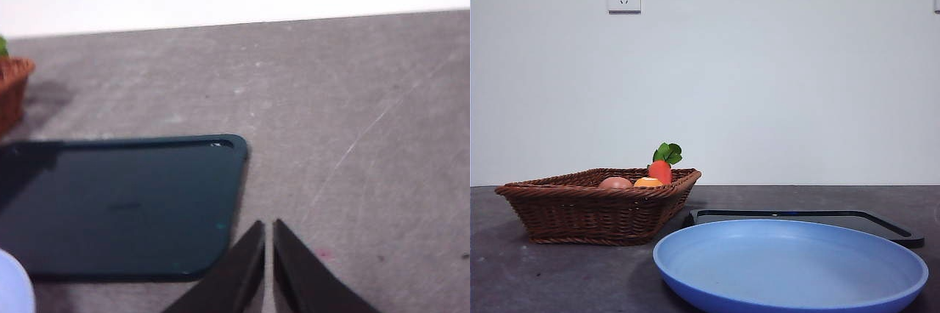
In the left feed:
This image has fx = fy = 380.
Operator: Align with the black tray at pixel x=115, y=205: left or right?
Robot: left
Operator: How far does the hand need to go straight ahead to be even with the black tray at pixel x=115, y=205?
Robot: That'd be 172 millimeters.
